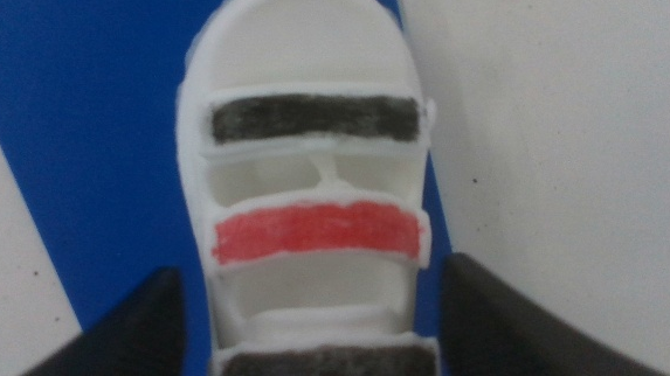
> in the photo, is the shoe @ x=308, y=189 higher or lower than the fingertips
Higher
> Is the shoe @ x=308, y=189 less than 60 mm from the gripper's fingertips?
Yes
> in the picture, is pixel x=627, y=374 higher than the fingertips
No
